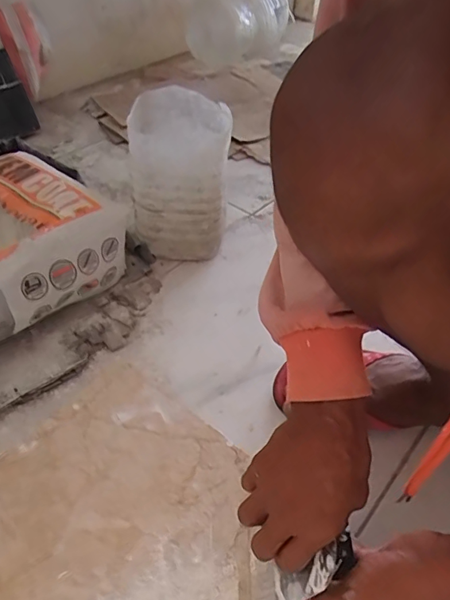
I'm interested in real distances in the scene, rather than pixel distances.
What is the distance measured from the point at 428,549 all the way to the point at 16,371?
446mm

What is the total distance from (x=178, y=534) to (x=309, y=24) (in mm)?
1626

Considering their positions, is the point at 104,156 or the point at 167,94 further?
the point at 104,156

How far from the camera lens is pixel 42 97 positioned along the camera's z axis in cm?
101.9

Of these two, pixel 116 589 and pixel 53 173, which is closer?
pixel 116 589

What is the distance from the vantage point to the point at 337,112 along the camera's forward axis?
167 millimetres

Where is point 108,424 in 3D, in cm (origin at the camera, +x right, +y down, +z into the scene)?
(-12.4, 13.3, 48.7)

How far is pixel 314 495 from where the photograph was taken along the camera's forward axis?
1.038 feet

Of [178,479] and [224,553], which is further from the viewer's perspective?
[178,479]

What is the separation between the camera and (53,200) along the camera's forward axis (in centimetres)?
57.1

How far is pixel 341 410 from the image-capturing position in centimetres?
32.6

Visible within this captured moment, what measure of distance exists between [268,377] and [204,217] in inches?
9.24

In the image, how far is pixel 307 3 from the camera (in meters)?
1.54

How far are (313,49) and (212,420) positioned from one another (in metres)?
0.40

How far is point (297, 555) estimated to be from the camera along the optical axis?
0.33 m

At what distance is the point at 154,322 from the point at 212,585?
31.2cm

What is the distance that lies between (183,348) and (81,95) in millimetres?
872

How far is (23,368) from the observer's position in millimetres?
533

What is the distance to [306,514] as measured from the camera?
319 mm

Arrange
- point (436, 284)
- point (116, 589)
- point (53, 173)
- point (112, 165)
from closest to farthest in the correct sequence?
point (436, 284)
point (116, 589)
point (53, 173)
point (112, 165)

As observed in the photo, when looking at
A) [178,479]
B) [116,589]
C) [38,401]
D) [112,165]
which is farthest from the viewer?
[112,165]

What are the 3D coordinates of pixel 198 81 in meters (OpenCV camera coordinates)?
(-0.066, -0.548, 1.155)

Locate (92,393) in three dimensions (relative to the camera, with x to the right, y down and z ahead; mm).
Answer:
(-151, 106, 520)
